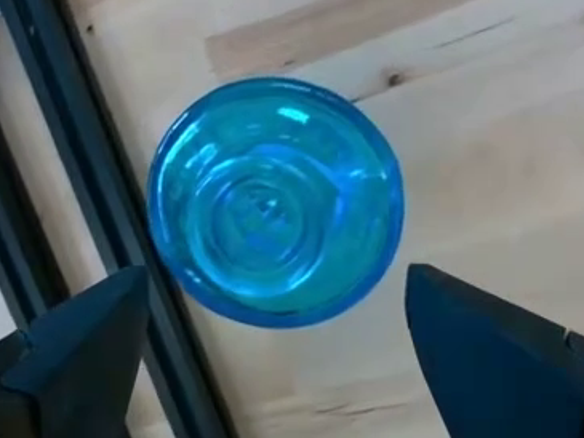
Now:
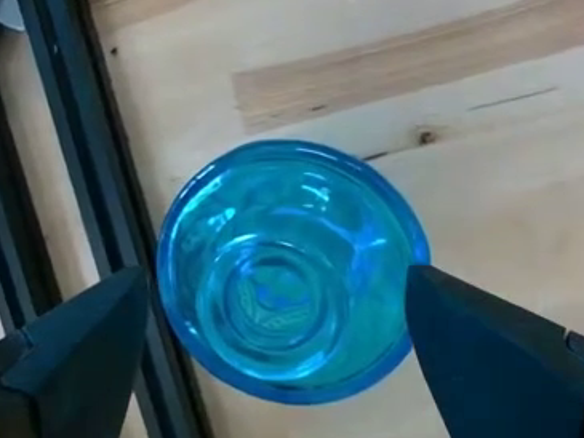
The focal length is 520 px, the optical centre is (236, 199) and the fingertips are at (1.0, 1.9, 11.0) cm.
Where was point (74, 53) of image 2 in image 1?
[51, 34]
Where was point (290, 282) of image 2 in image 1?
[273, 203]
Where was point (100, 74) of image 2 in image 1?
[78, 52]
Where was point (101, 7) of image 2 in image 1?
out of view
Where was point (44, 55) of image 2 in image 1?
[21, 37]
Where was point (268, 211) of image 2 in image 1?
[246, 145]
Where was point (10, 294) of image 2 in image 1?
[13, 278]
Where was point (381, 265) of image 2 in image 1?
[360, 194]
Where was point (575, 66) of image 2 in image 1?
out of view
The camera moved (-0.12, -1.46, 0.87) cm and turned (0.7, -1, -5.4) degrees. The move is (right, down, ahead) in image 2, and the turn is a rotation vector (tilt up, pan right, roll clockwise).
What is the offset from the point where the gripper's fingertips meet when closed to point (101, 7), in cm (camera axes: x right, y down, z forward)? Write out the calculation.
In image 1: out of view, so can't triangulate
Depth by eye ≈ 21.2 cm
Right of the camera = (x - centre x) × depth / focal length = (101 - 236) × 21.2 / 520 = -5.5 cm
Down from the camera = (y - centre y) × depth / focal length = (7 - 199) × 21.2 / 520 = -7.8 cm
Offset = (right, down, depth) - fingertips = (-5.5, -7.8, 21.2) - (1.0, 1.9, 11.0) = (-6.5, -9.7, 10.2) cm
Is that point where the fingertips would close? no
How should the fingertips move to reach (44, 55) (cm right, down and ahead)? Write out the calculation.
In image 1: (21, 37)
Lens distortion: small
Without the rotation = (21, 37) rotated by (-0.7, 1, 5.4) degrees = (48, 26)
Parallax in y = 26 - 55 = -29 px
Pixels from centre = 26 - 199 = -173 px
Depth = (focal length × move down - pixels from centre × move ahead) / parallax = (520 × (-1.46) - (-173) × 0.87) / (-29) = (-759.2 - (-150.51)) / (-29) = -608.69 / (-29) = 21.0 cm
Right of the camera = (x - centre x) × depth / focal length = (44 - 236) × 21.0 / 520 = -7.8 cm
Down from the camera = (y - centre y) × depth / focal length = (55 - 199) × 21.0 / 520 = -5.8 cm
Offset = (right, down, depth) - fingertips = (-7.8, -5.8, 21.0) - (1.0, 1.9, 11.0) = (-8.8, -7.7, 10.0) cm
Is that point where the fingertips would close? no
